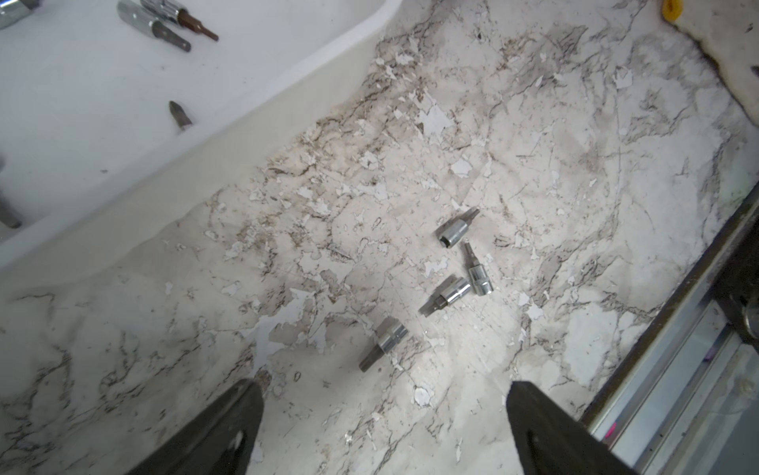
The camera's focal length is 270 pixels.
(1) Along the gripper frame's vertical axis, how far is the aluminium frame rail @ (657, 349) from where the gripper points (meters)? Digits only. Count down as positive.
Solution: 0.071
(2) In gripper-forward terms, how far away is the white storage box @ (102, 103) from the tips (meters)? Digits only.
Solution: 0.094
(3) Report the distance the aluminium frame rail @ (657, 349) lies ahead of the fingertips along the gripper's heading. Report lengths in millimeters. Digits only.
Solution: 83
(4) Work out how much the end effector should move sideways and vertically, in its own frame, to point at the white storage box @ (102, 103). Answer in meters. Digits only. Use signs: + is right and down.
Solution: [-0.148, -0.086]
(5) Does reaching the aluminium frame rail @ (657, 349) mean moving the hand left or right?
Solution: right
